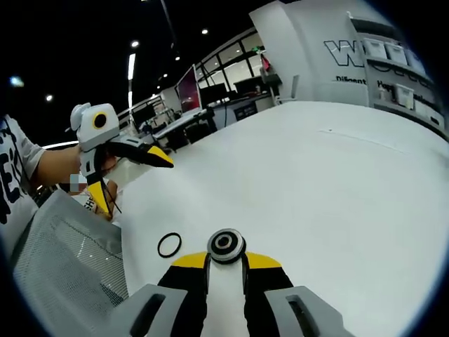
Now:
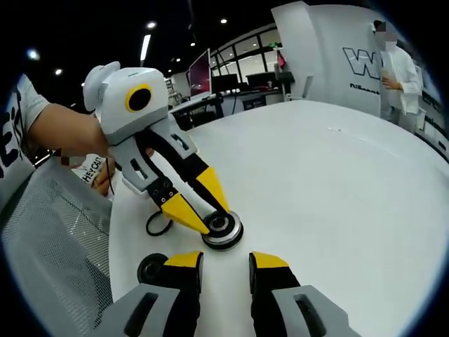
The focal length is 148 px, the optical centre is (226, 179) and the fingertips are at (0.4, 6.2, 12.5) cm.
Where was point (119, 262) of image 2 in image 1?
[136, 284]
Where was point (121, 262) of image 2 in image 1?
[138, 284]
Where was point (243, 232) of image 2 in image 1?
[245, 247]
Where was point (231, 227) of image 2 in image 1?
[235, 244]
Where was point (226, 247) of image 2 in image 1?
[230, 262]
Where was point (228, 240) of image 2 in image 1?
[232, 256]
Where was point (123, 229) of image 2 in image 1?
[135, 253]
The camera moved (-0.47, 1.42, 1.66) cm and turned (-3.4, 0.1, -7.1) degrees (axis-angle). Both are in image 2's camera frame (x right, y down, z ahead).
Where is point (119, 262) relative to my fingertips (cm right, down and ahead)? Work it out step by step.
In image 1: (136, 284)
Lens distortion: too large to triangulate
Depth ≈ 13.1 cm
Right of the camera ≈ -13.8 cm
Down from the camera ≈ 10.8 cm
Offset = (right, down, depth) - fingertips = (-13.8, 10.8, 13.1) - (0.4, 6.2, 12.5) = (-14.2, 4.6, 0.6) cm
Would closing now pinch that exact spot? no
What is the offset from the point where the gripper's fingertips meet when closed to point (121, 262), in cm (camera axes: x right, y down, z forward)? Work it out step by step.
In image 1: (138, 284)
Lens distortion: too large to triangulate
Depth ≈ 13.2 cm
Right of the camera ≈ -13.5 cm
Down from the camera ≈ 10.7 cm
Offset = (right, down, depth) - fingertips = (-13.5, 10.7, 13.2) - (0.4, 6.2, 12.5) = (-13.9, 4.5, 0.7) cm
Would closing now pinch that exact spot? no
